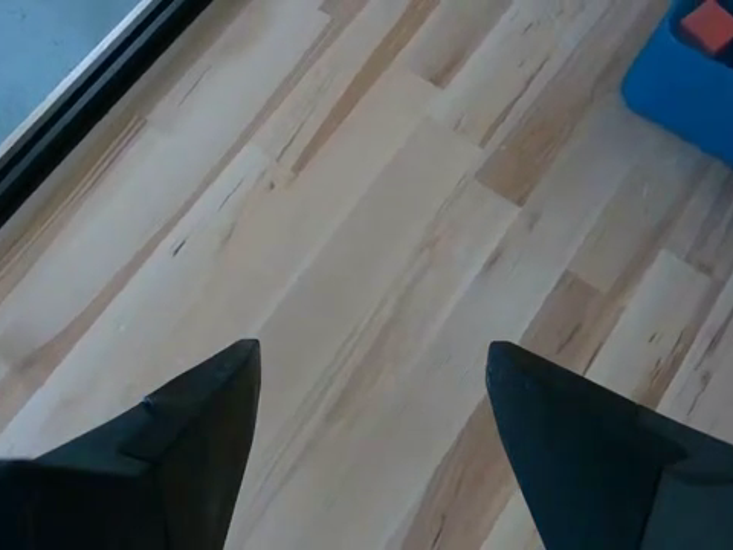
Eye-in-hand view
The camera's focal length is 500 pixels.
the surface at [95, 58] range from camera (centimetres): 33
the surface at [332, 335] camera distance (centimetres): 31
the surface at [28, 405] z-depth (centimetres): 28
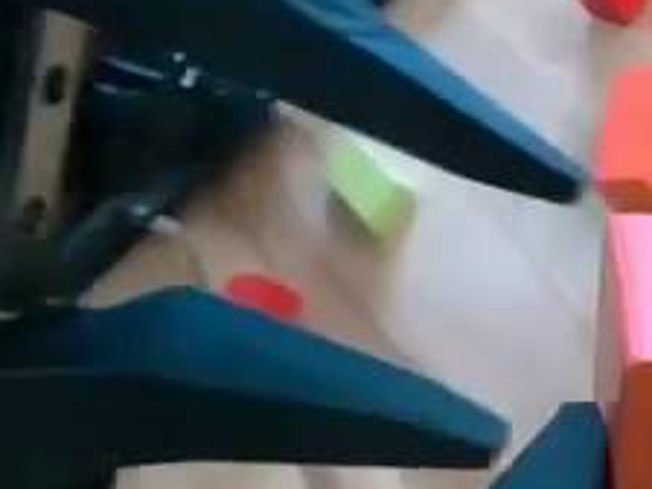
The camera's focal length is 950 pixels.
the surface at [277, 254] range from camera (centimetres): 57
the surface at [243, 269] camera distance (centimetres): 59
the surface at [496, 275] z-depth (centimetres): 46
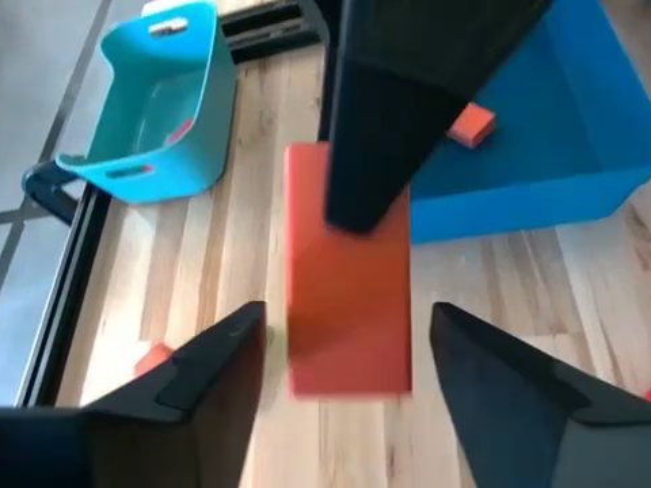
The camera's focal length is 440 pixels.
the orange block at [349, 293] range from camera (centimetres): 10
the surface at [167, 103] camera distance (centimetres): 50
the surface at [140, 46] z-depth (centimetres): 48
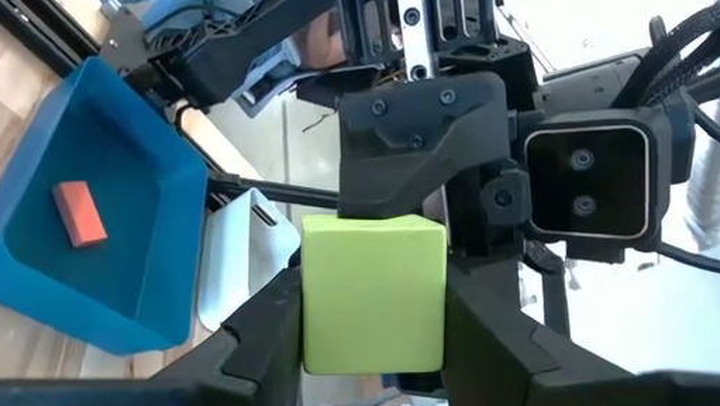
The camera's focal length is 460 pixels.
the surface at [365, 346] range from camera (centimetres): 9
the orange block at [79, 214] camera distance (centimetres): 40
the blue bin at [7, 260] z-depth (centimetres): 28
